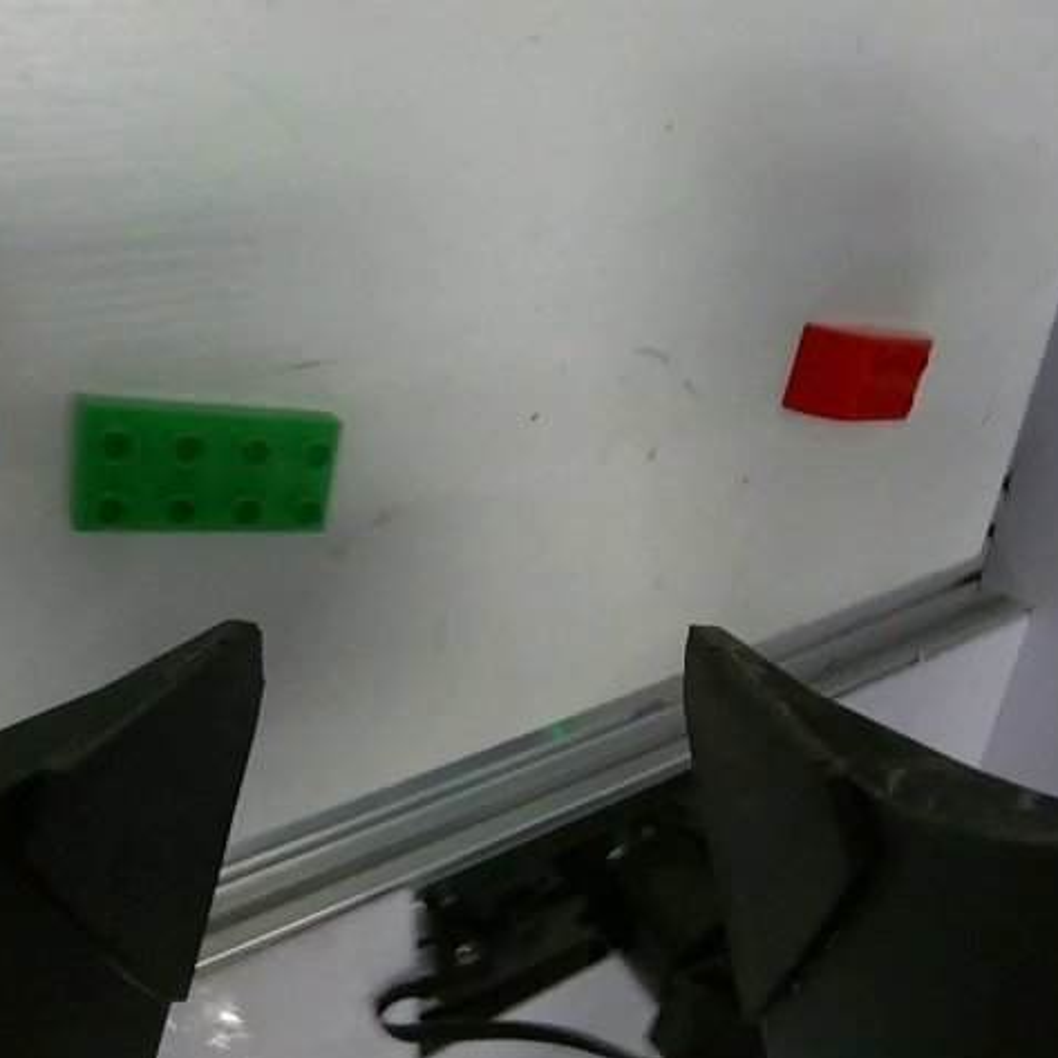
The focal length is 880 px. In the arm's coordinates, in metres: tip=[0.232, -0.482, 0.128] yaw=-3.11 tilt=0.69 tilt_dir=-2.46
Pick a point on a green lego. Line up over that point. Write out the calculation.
Green lego: at (162, 468)
Spot straight below the gripper: (267, 457)
Gap right in the image ≈ -0.026 m
Gap up in the image ≈ 0.002 m
Image right, in the arm's axes = (cos(yaw), sin(yaw)) = (cos(-3.11), sin(-3.11)) = (-1.000, -0.032)
Image up, in the arm's axes = (-sin(yaw), cos(yaw)) = (0.032, -1.000)
Move = gap right · image right + gap up · image up = -0.026 · (-1.000, -0.032) + 0.002 · (0.032, -1.000) = (0.026, -0.001) m
New position = tip + move = (0.232, -0.482) + (0.026, -0.001) = (0.258, -0.483) m
Distance to move = √(0.026² + (-0.001)²) = 0.026 m
Already lined up (within 0.02 m)? 0.026 ≥ 0.02, so no
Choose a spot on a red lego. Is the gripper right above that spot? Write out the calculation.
Red lego: at (857, 374)
Spot straight below the gripper: (267, 457)
Gap right in the image ≈ 0.212 m
Gap up in the image ≈ -0.010 m (measured in the arm's xy plane; from this camera angle, the point appears above the landing spot)
Image right, in the arm's axes = (cos(yaw), sin(yaw)) = (cos(-3.11), sin(-3.11)) = (-1.000, -0.032)
Image up, in the arm's axes = (-sin(yaw), cos(yaw)) = (0.032, -1.000)
Move = gap right · image right + gap up · image up = 0.212 · (-1.000, -0.032) + (-0.010) · (0.032, -1.000) = (-0.212, 0.003) m
New position = tip + move = (0.232, -0.482) + (-0.212, 0.003) = (0.020, -0.479) m
Distance to move = √((-0.212)² + 0.003²) = 0.212 m
Lined up (within 0.02 m)? 0.212 ≥ 0.02, so no
